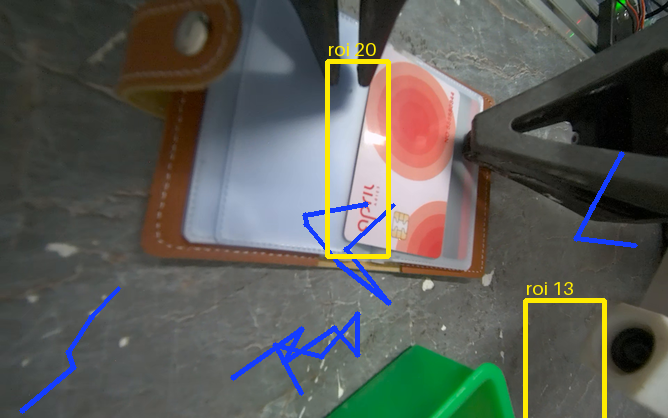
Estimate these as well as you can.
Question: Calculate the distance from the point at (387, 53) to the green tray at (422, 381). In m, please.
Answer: 0.135 metres

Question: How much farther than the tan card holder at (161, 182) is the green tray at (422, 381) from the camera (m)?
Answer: 0.024 metres

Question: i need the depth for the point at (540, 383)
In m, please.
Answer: 0.176 metres

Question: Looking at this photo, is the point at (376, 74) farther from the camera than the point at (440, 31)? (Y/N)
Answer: N

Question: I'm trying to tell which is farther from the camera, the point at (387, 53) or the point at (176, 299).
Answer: The point at (387, 53)

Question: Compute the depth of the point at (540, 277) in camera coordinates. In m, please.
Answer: 0.179 metres

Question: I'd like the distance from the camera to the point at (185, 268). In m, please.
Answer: 0.081 metres

